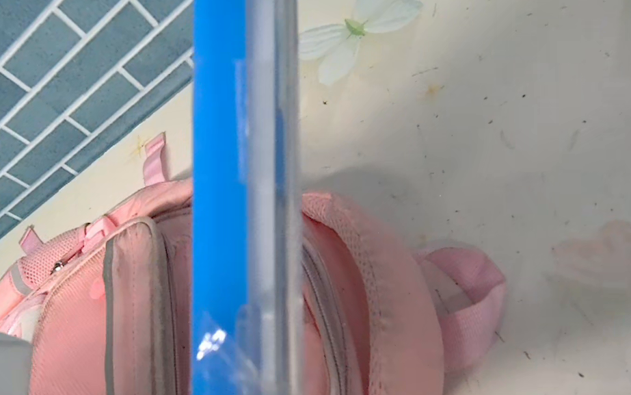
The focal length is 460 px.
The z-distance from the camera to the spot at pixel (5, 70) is 467mm.
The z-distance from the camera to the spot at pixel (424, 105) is 352mm.
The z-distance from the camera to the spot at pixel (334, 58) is 425mm.
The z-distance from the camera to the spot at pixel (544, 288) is 257mm.
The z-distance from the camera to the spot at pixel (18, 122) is 512mm.
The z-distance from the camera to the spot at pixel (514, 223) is 282mm.
